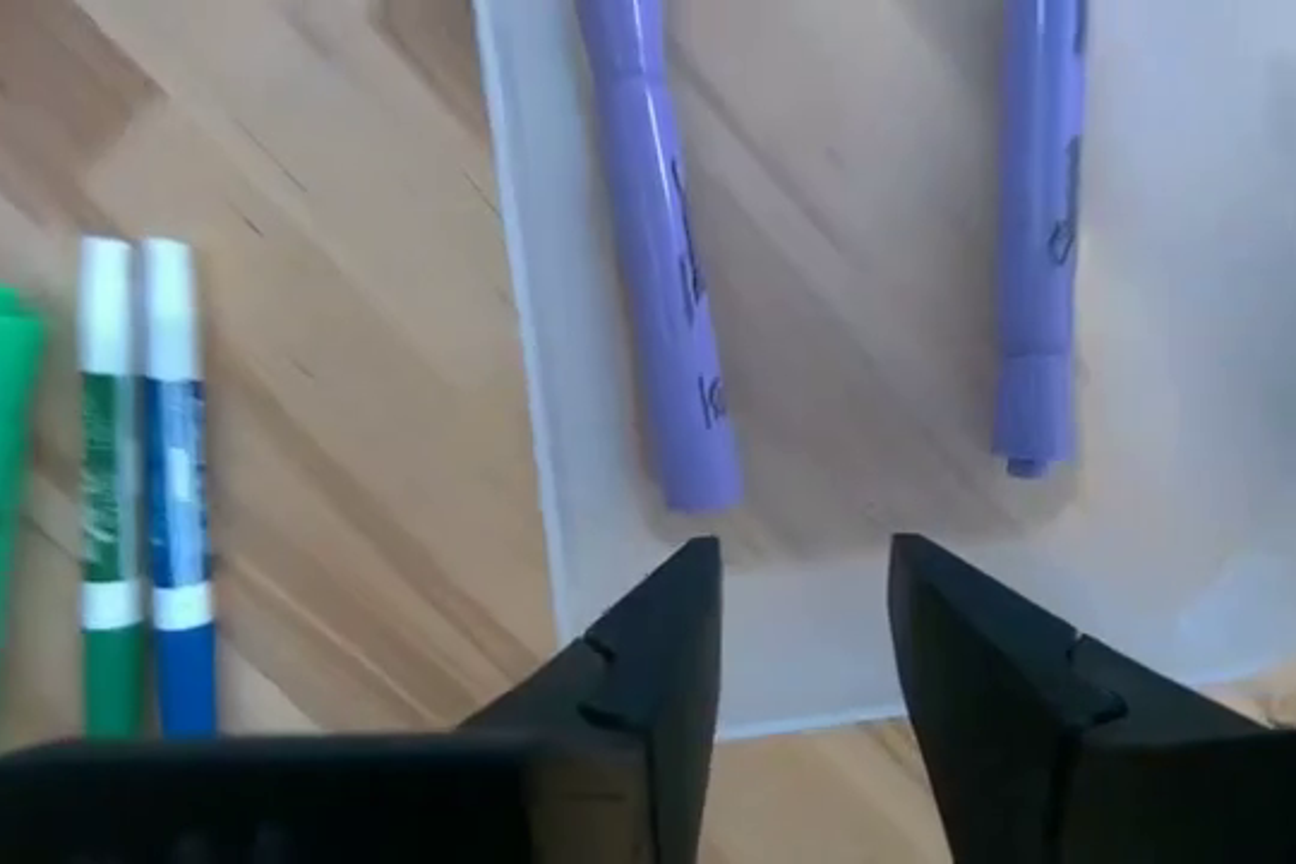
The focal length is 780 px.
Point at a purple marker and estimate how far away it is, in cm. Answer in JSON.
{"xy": [690, 428], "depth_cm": 16.9}
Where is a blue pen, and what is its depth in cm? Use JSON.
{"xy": [174, 387], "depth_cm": 17.4}
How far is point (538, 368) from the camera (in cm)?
18.3
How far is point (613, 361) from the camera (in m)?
0.183
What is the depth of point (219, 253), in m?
0.177
